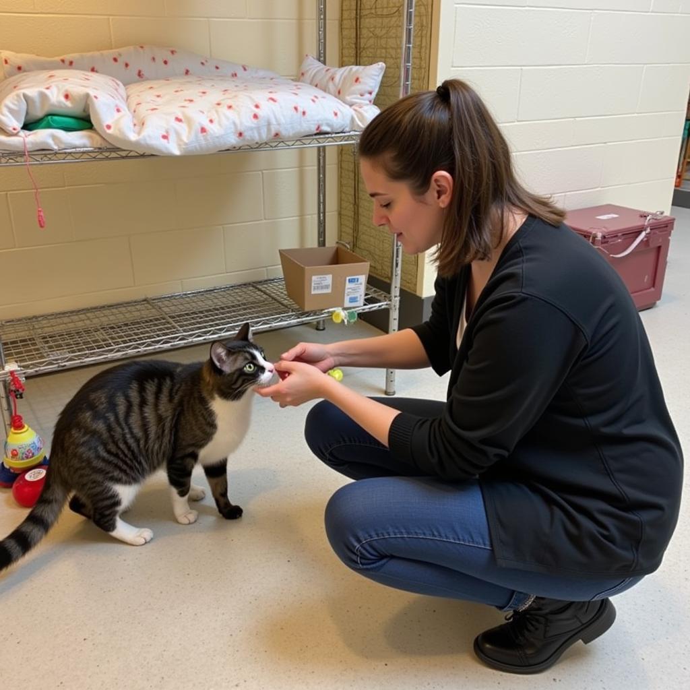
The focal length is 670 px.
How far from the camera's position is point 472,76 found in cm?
237

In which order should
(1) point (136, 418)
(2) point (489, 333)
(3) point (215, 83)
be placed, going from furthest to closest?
(3) point (215, 83)
(1) point (136, 418)
(2) point (489, 333)

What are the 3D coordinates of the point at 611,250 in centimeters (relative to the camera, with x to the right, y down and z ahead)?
(106, -38, 267)

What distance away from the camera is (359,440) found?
1408 millimetres

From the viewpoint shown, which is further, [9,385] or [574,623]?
[9,385]

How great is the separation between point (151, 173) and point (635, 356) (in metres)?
1.85

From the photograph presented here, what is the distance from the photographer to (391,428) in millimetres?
1169

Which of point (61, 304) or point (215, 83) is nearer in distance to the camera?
point (215, 83)

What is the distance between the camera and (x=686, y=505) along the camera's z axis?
5.55 ft

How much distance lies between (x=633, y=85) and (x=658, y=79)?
0.17 meters

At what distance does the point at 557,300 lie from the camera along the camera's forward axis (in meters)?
0.97

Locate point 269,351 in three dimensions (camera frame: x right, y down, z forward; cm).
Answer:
(-28, 2, 251)

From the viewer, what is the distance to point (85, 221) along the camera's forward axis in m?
2.32

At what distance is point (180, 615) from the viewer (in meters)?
1.36

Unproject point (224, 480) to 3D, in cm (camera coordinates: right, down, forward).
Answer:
(-29, 33, 162)

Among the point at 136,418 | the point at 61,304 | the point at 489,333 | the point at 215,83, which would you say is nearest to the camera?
the point at 489,333

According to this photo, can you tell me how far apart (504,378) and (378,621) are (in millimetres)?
634

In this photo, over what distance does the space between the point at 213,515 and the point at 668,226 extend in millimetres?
2244

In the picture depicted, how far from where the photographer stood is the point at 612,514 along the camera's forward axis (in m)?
1.06

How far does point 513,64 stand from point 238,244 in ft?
4.03

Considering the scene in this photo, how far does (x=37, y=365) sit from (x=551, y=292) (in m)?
1.43

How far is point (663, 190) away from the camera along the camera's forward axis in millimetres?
3301

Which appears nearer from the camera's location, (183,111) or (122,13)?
(183,111)
